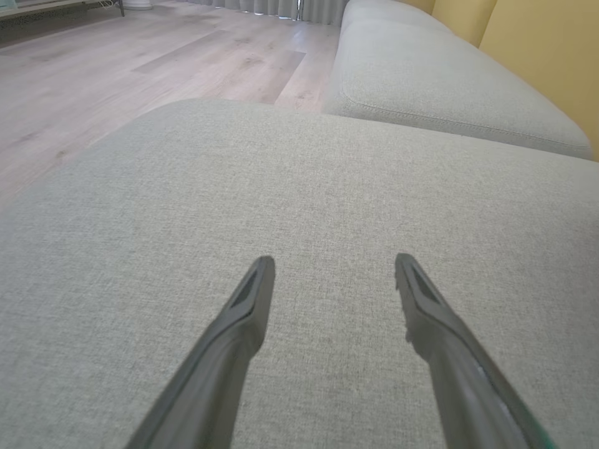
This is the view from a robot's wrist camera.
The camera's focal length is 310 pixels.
In terms of distance to the camera, between the yellow backrest at (527,37) and the point at (60,77) the larger belongs to the point at (60,77).
Of the point at (556,147) and the point at (74,380), the shallower in depth is the point at (74,380).
The point at (160,65) sits 166.9 centimeters from the camera.
